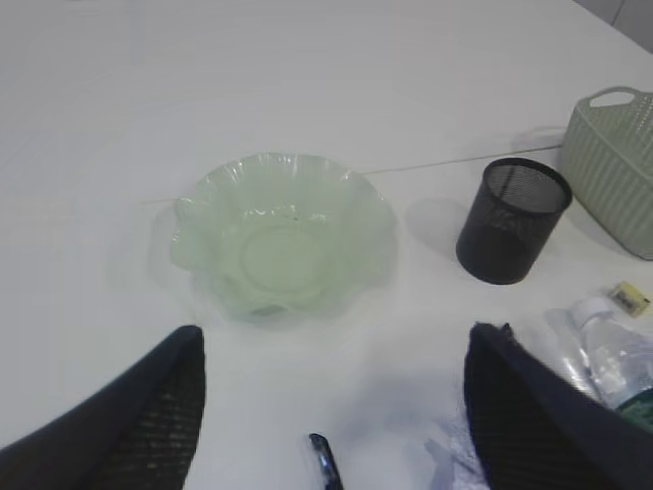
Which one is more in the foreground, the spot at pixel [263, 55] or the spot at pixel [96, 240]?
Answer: the spot at pixel [96, 240]
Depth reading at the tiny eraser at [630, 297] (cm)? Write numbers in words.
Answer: fifty centimetres
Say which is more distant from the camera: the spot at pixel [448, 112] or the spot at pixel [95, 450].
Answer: the spot at pixel [448, 112]
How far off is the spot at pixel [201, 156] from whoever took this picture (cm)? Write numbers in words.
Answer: sixty-three centimetres
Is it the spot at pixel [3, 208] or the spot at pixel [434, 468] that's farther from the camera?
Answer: the spot at pixel [3, 208]
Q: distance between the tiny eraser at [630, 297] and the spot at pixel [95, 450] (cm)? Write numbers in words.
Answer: fifty-five centimetres
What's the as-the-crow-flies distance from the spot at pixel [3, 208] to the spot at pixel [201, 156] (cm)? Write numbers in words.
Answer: twenty-two centimetres
